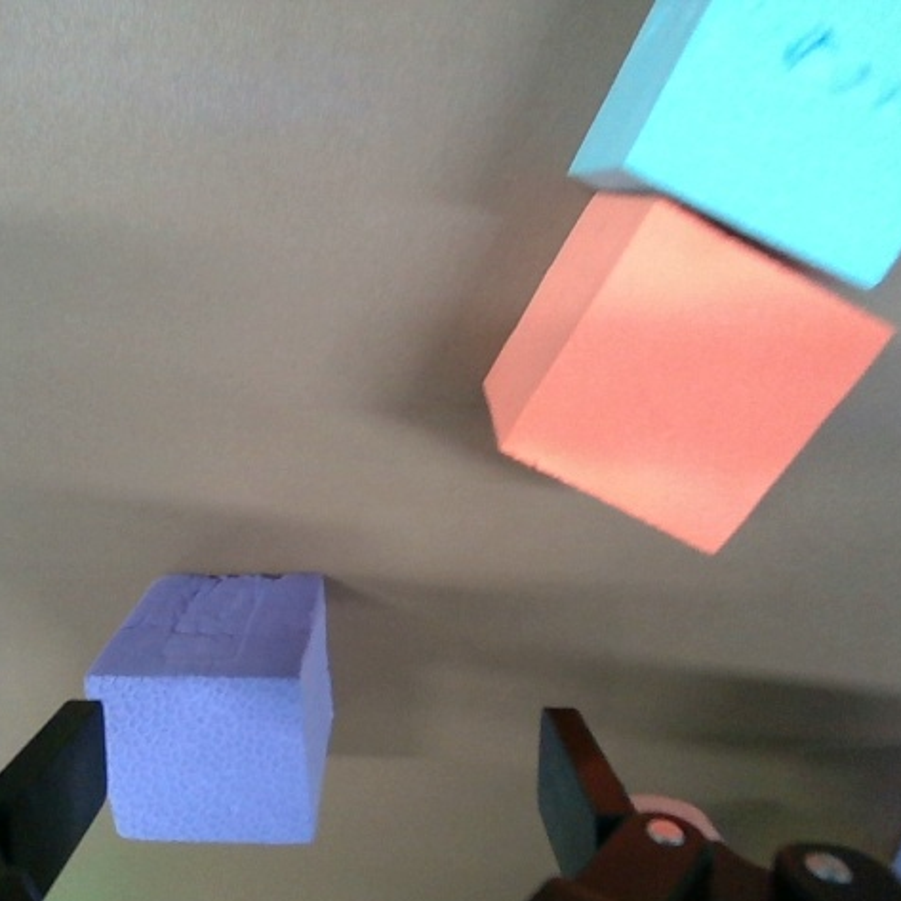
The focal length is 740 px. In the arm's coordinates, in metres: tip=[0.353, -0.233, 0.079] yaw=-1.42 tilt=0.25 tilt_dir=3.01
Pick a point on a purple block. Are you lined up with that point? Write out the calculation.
Purple block: at (208, 680)
Where the gripper would land: (357, 564)
Offset right in the picture ≈ -0.035 m
Offset up in the picture ≈ -0.007 m
Picture right, in the arm's axes = (cos(yaw), sin(yaw)) = (cos(-1.42), sin(-1.42)) = (0.150, -0.989)
Picture up, in the arm's axes = (-sin(yaw), cos(yaw)) = (0.989, 0.150)
Move = offset right · picture right + offset up · picture up = -0.035 · (0.150, -0.989) + (-0.007) · (0.989, 0.150) = (-0.012, 0.034) m
Goal = tip + move = (0.353, -0.233) + (-0.012, 0.034) = (0.341, -0.199) m
Distance to move = √((-0.012)² + 0.034²) = 0.036 m
Lined up (within 0.02 m)? 0.036 ≥ 0.02, so no
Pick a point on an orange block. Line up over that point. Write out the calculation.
Orange block: at (675, 362)
Where the gripper would land: (357, 564)
Offset right in the picture ≈ 0.077 m
Offset up in the picture ≈ 0.079 m
Picture right, in the arm's axes = (cos(yaw), sin(yaw)) = (cos(-1.42), sin(-1.42)) = (0.150, -0.989)
Picture up, in the arm's axes = (-sin(yaw), cos(yaw)) = (0.989, 0.150)
Move = offset right · picture right + offset up · picture up = 0.077 · (0.150, -0.989) + 0.079 · (0.989, 0.150) = (0.090, -0.064) m
Goal = tip + move = (0.353, -0.233) + (0.090, -0.064) = (0.443, -0.297) m
Distance to move = √(0.090² + (-0.064)²) = 0.110 m
Lined up before moving (within 0.02 m)? 0.110 ≥ 0.02, so no
